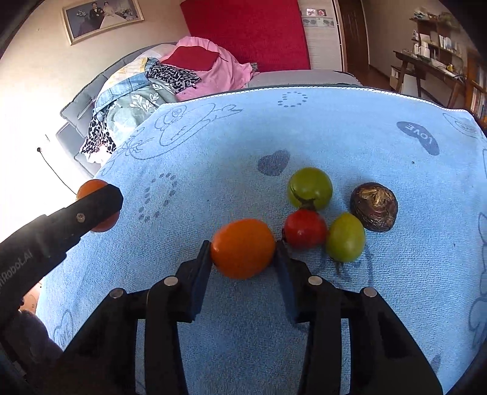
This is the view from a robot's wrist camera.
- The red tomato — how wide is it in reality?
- Somewhere near 29 millimetres.
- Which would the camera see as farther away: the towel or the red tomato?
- That would be the towel.
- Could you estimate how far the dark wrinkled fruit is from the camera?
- I'd say 106 millimetres.
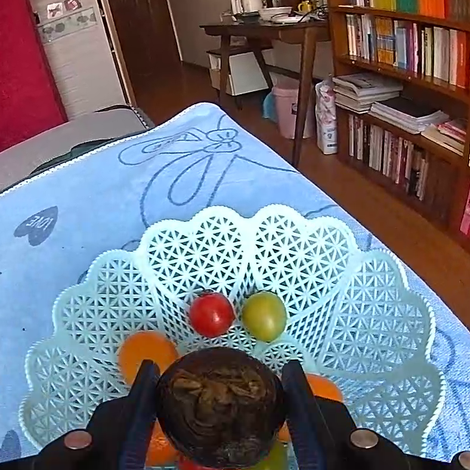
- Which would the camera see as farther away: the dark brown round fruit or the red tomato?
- That would be the red tomato.
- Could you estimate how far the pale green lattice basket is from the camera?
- I'd say 192 millimetres.
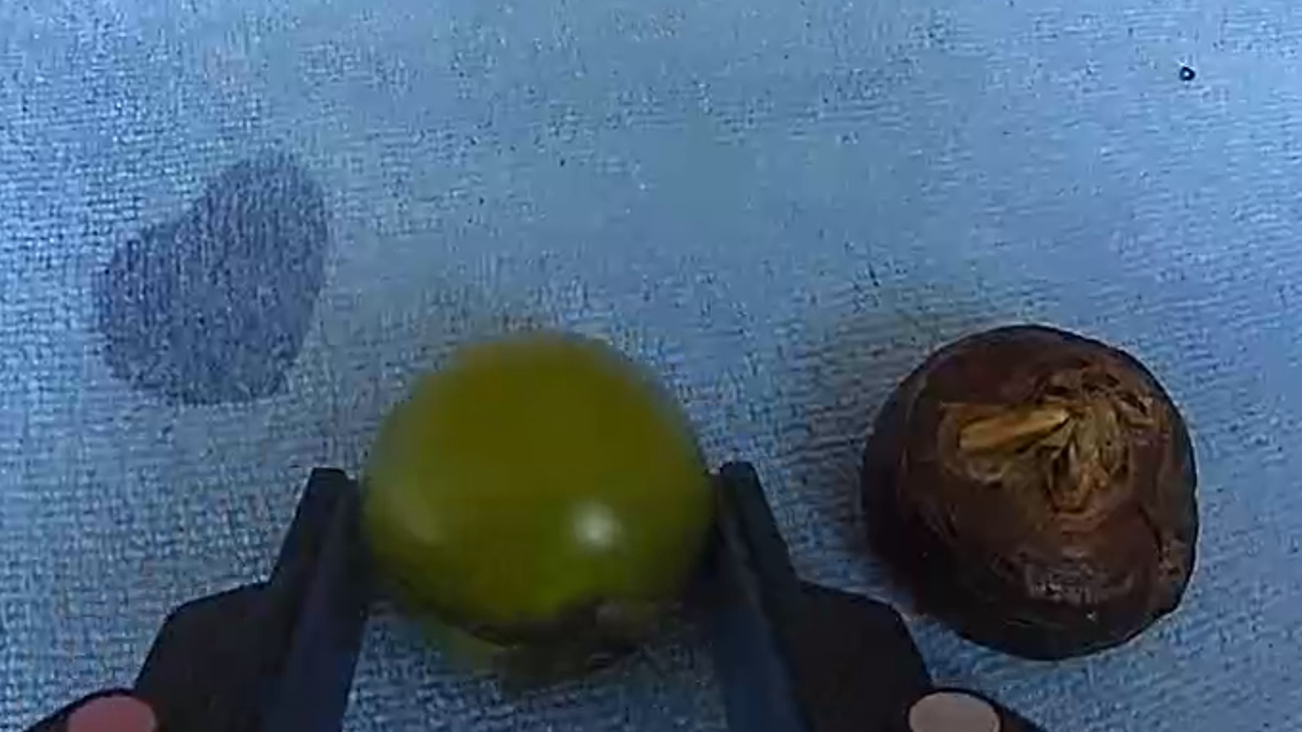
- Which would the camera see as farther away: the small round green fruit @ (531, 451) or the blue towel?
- That would be the blue towel.
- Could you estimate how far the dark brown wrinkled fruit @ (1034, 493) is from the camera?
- I'd say 113 millimetres.
